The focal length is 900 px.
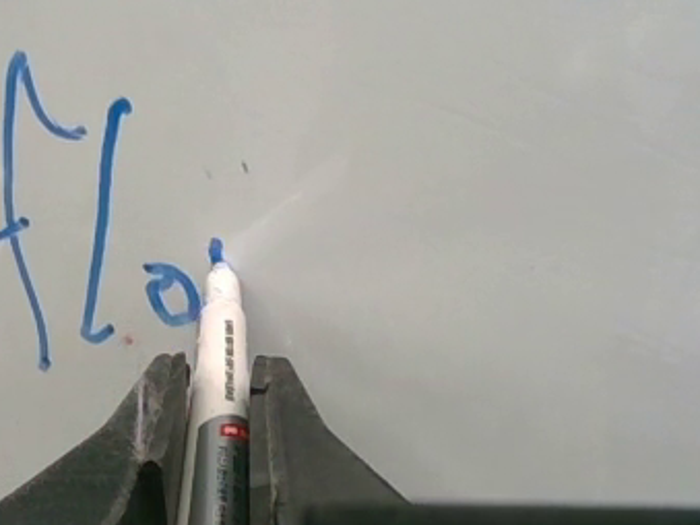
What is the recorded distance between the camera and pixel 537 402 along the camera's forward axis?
8.49 inches

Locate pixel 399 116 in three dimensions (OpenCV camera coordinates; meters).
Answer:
(0.010, -0.031, 0.194)

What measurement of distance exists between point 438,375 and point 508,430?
2.2 centimetres

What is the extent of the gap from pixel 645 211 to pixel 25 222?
145 mm

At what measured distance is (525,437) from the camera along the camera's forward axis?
8.61 inches

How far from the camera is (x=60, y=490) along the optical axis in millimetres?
85

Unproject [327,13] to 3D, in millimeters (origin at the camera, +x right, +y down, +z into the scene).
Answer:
(-5, -51, 185)

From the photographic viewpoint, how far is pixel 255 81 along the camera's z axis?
19.5 centimetres

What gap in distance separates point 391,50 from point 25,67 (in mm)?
84

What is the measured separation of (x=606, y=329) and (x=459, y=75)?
0.220 feet

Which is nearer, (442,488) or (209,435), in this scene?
(209,435)

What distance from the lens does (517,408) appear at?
217mm

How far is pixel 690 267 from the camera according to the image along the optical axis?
0.20 metres

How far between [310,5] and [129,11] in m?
0.04

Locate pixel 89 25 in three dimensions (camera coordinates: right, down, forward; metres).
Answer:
(-0.058, -0.052, 0.194)

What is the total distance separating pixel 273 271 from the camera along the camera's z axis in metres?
0.21

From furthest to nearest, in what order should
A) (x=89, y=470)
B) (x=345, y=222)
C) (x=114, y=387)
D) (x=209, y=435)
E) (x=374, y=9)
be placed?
(x=114, y=387) → (x=345, y=222) → (x=374, y=9) → (x=209, y=435) → (x=89, y=470)

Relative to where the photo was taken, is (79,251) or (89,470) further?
(79,251)

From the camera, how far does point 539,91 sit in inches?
7.38

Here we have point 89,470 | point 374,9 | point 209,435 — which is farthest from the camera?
point 374,9

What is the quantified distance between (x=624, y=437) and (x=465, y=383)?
3.8cm

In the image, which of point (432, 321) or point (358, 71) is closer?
point (358, 71)

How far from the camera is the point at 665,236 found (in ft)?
0.65
